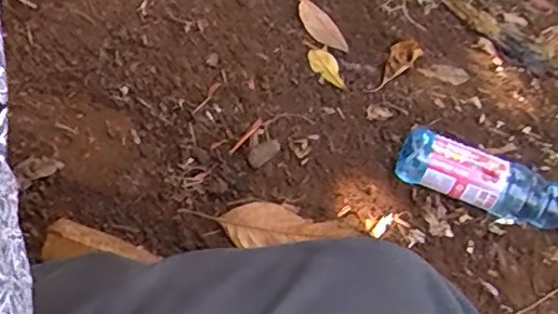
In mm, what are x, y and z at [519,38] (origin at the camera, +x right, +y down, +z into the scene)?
(465, -229, 1198)

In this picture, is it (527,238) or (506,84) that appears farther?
(506,84)

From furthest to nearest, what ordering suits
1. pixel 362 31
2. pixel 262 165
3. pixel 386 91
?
pixel 362 31 > pixel 386 91 > pixel 262 165

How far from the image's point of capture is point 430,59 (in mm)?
1011

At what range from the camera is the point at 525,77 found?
3.574 feet

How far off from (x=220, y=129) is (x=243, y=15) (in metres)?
0.239

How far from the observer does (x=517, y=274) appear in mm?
694

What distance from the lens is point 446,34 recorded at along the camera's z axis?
1.138 metres

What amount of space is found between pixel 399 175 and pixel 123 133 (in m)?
0.321

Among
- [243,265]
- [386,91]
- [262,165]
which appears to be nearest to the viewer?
[243,265]

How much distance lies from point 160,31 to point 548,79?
68.8cm

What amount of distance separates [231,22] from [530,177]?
0.440m

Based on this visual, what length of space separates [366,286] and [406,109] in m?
0.577

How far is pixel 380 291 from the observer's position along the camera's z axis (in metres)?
0.324

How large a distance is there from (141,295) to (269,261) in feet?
0.220

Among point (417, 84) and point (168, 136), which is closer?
point (168, 136)

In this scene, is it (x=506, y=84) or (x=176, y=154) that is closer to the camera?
(x=176, y=154)

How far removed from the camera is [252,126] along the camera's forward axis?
0.747m

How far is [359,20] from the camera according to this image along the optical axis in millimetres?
1011

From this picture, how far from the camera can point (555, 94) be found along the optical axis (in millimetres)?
1058

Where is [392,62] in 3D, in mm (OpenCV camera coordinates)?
(172, -144, 948)

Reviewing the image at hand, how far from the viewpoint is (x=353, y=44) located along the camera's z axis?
95.1cm

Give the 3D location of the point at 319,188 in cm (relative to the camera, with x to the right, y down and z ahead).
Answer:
(4.6, 3.6, 71.2)
